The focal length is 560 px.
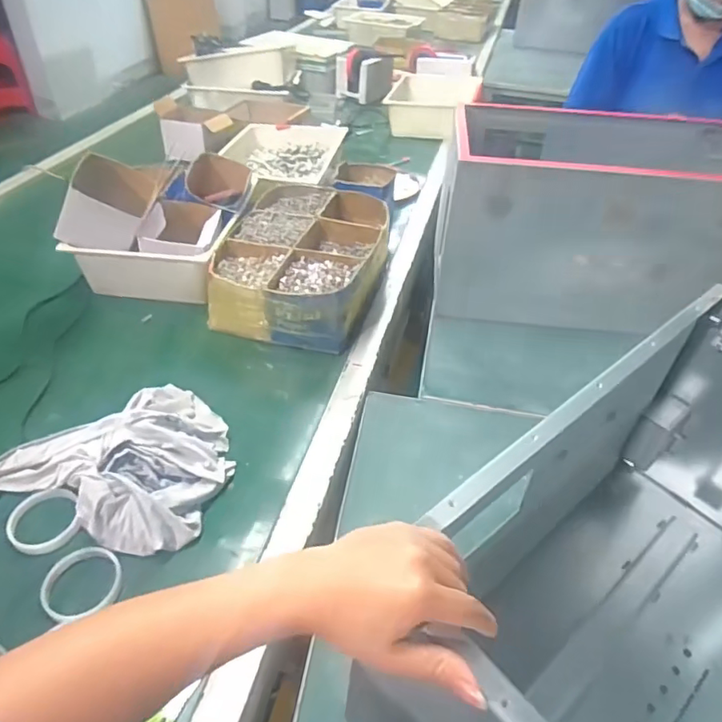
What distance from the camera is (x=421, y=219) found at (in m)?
1.33

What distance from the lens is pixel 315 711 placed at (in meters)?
0.56

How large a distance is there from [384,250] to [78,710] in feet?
3.00

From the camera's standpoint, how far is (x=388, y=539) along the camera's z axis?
328 millimetres

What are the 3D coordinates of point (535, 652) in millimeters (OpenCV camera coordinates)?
(185, 310, 606)

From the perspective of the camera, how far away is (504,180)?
87.3 cm

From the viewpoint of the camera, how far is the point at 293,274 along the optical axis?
964 millimetres

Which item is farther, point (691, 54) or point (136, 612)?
point (691, 54)

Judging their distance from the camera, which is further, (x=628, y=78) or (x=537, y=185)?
(x=628, y=78)

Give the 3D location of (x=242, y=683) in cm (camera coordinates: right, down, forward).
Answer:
(-11.8, 32.1, 56.7)

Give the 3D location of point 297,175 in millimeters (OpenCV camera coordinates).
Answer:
(-163, -476, 1408)

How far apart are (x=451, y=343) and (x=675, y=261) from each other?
387 mm

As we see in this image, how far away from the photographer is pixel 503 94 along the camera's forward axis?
2.33 meters

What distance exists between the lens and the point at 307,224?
1.09m

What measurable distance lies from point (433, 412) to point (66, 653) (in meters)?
0.65

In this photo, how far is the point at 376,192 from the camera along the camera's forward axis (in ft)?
4.02

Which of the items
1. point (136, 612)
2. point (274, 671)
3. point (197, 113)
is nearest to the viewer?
point (136, 612)

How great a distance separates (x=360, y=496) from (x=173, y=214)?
2.283 feet

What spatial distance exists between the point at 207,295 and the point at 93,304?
26.4 cm

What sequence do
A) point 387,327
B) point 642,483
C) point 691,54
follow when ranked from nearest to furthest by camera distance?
point 642,483 → point 387,327 → point 691,54

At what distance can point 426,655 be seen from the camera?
0.30 metres

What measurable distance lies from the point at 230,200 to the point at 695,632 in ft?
3.48
